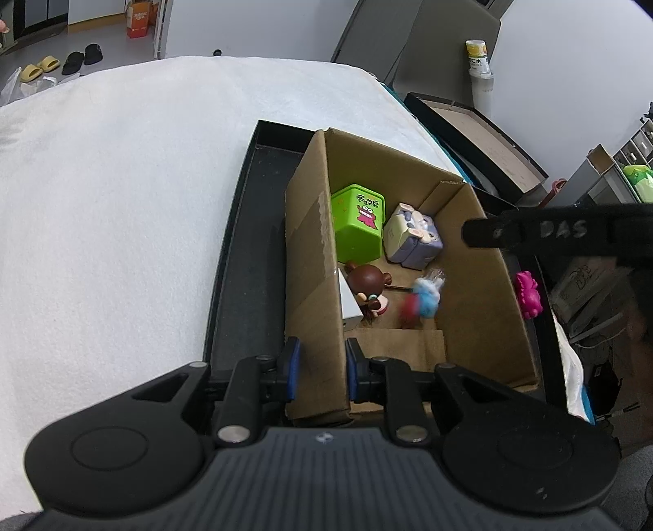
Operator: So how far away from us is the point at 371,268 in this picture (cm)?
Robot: The camera is 24.5cm from the point at 371,268.
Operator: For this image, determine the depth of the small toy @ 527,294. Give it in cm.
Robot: It's roughly 33.7cm from the lens.
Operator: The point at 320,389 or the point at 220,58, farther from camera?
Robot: The point at 220,58 is further away.
